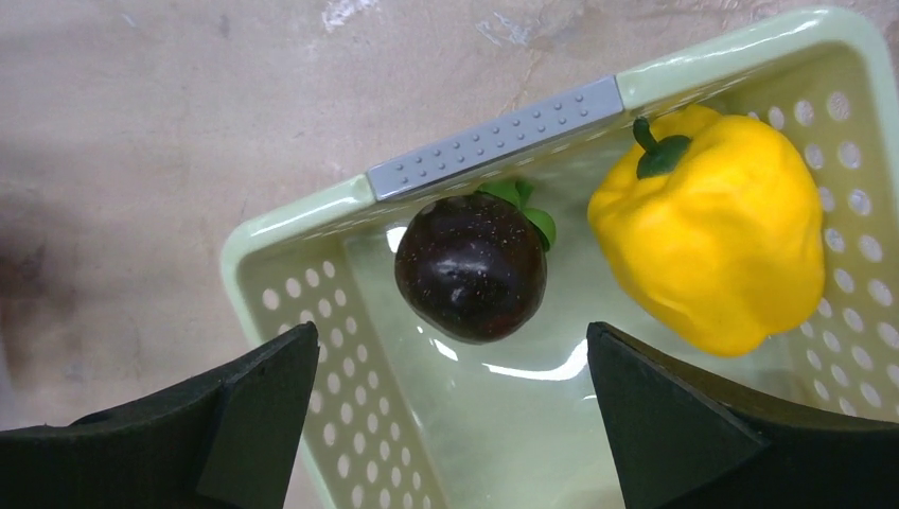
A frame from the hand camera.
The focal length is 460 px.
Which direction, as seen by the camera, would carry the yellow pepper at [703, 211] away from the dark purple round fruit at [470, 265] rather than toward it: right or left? right
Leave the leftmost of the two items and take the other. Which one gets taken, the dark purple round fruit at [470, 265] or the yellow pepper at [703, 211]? the yellow pepper
